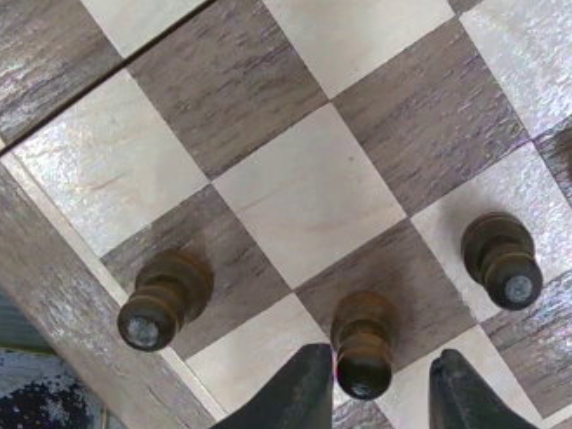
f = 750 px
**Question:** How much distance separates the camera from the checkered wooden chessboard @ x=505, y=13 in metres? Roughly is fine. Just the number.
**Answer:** 0.15

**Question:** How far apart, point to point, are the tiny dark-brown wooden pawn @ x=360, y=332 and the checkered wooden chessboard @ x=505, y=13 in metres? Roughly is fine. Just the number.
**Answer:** 0.07

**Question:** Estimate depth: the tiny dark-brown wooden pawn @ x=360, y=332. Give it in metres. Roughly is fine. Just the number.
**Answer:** 0.16

